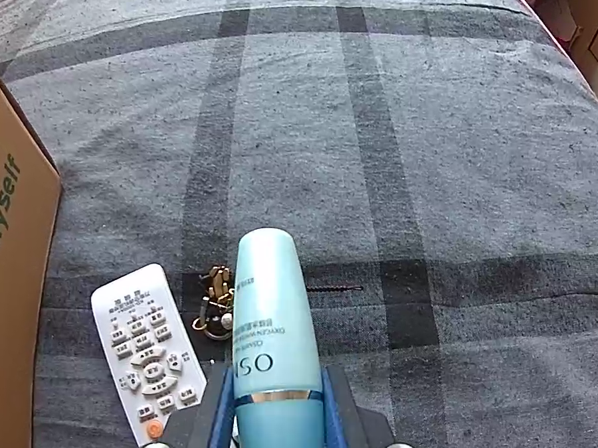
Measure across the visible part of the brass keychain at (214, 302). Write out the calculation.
Physical size ≈ 4.3 cm
Opposite edges: (210, 339), (219, 265)
Apparent size = √((219 − 210)² + (339 − 265)²) = 75 px
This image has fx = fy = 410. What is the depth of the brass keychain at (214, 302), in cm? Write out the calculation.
Distance from the camera = focal length × physical size ÷ apparent size = 410 × 4.3 ÷ 75 = 23.5 cm
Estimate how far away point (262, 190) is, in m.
0.26
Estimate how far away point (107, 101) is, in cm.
31.4
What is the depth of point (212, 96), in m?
0.30
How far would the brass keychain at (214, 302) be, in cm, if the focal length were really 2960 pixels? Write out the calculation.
Distance from the camera = focal length × physical size ÷ apparent size = 2960 × 4.3 ÷ 75 = 169.7 cm
